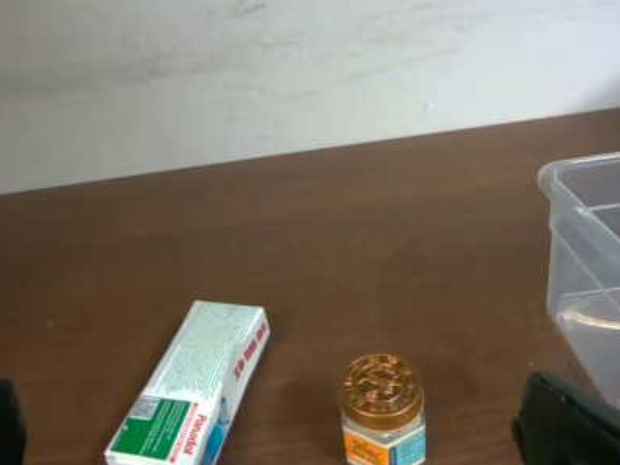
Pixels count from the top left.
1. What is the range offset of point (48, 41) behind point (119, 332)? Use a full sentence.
Along the optical axis, point (48, 41) is offset behind point (119, 332) by 169 millimetres.
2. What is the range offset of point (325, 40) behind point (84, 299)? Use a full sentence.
Along the optical axis, point (325, 40) is offset behind point (84, 299) by 143 millimetres.
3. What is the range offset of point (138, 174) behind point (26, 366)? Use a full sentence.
Along the optical axis, point (138, 174) is offset behind point (26, 366) by 273 millimetres.
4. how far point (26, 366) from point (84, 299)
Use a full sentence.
Between point (26, 366) and point (84, 299), the distance is 75 millimetres.
